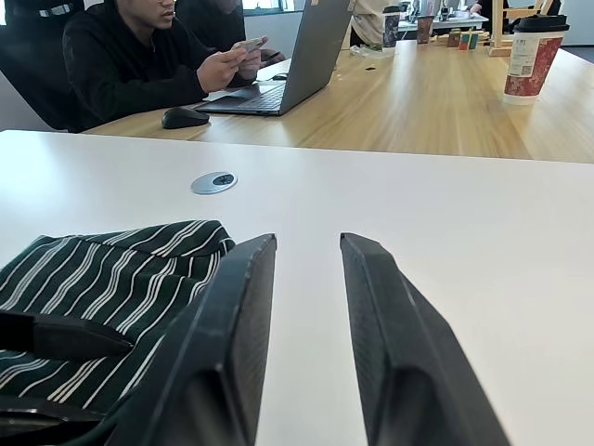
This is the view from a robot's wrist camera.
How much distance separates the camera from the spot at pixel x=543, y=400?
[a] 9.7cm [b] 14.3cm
[b] 14.3cm
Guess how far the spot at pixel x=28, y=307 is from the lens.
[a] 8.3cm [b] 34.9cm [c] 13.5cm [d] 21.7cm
[d] 21.7cm
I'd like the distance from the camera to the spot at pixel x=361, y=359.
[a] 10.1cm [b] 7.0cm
[b] 7.0cm
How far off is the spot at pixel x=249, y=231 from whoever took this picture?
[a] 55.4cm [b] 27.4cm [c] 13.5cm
[b] 27.4cm
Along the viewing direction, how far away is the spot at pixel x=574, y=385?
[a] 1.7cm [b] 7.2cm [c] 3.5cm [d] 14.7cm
[d] 14.7cm
